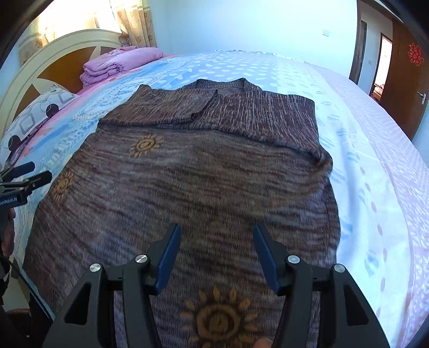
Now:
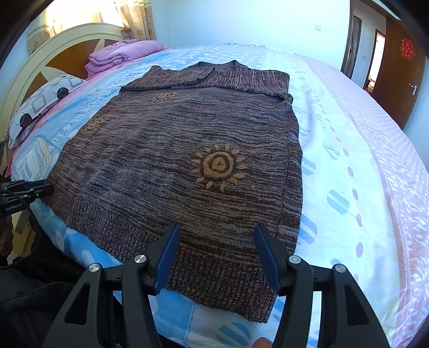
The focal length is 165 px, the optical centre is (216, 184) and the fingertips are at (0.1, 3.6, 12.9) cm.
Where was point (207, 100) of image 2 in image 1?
[204, 167]
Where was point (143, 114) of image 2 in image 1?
[114, 184]
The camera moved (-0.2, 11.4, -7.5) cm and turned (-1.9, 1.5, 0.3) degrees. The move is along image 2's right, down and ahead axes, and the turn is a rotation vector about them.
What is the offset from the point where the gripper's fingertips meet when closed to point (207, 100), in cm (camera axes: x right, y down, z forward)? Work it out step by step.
Match in image 1: (204, 167)
Lens distortion: too large to triangulate
Depth by eye ≈ 24.5 cm
Right of the camera ≈ -1.5 cm
Down from the camera ≈ -13.8 cm
From the fingertips = (right, down, depth) - fingertips = (-1.5, -13.8, 24.5) - (0.1, 3.6, 12.9) = (-1.6, -17.4, 11.6) cm
Between the fingers? no
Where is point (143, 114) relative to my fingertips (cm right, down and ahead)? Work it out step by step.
Match in image 1: (114, 184)
Lens distortion: too large to triangulate
Depth by eye ≈ 24.2 cm
Right of the camera ≈ -12.5 cm
Down from the camera ≈ -11.9 cm
From the fingertips = (right, down, depth) - fingertips = (-12.5, -11.9, 24.2) - (0.1, 3.6, 12.9) = (-12.6, -15.5, 11.3) cm
Between the fingers? no
